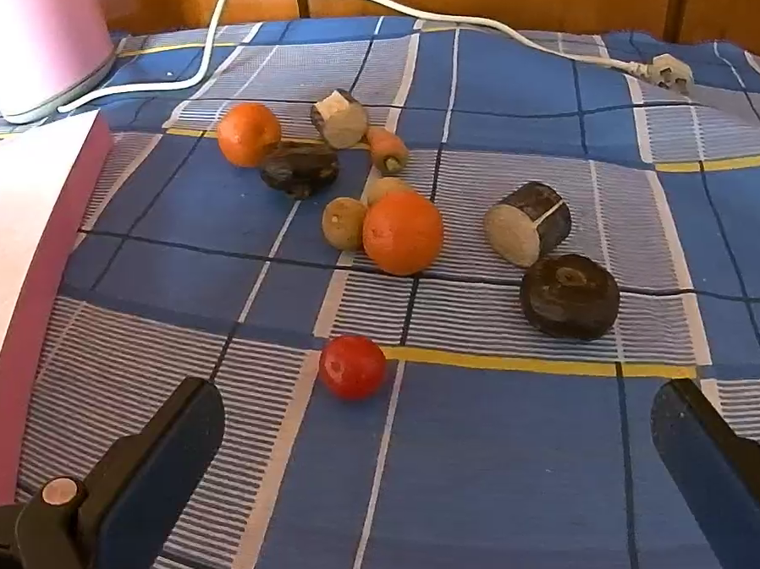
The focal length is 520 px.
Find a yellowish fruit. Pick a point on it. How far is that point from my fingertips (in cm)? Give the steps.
Where the fingertips would meet: at (440, 369), depth: about 12.9 cm
Yellowish fruit: at (344, 222), depth: about 25.1 cm
Ahead = object depth - fingertip depth = 25.1 - 12.9 = 12.2 cm
Right of the fingertips: about -4.6 cm
Down from the fingertips: about -3.8 cm
Straight-line distance = sqrt(ahead^2 + right^2 + down^2) = sqrt(12.2^2 + (-4.6)^2 + (-3.8)^2) = 13.6 cm
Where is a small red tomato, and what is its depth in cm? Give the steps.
Position in the image: (353, 366)
Edge pixels: (319, 365), (387, 371)
Apparent span = sqrt((387 - 319)^2 + (371 - 365)^2) = 68 px
True span: about 2.6 cm
Depth = focal length * true span / apparent span = 520 * 2.6 / 68 = 19.9 cm
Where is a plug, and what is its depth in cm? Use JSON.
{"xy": [670, 74], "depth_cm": 37.4}
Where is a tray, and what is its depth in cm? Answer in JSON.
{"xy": [42, 263], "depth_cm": 21.6}
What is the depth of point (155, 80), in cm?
41.3
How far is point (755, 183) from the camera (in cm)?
28.8
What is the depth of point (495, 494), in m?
0.17
